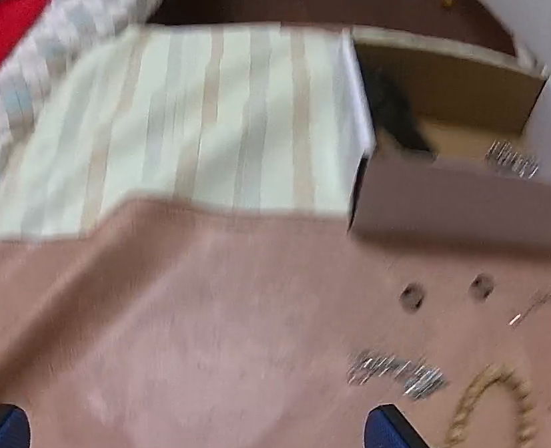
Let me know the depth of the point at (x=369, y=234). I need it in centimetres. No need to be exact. Close to 25 centimetres.
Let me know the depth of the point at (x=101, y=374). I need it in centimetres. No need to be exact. Close to 20 centimetres.
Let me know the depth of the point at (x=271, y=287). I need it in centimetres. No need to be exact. Close to 23 centimetres.
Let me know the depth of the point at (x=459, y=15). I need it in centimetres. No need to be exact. Close to 139 centimetres.
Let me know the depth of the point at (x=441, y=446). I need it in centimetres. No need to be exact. Close to 18 centimetres.
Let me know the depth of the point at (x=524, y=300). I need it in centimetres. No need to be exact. Close to 23 centimetres.
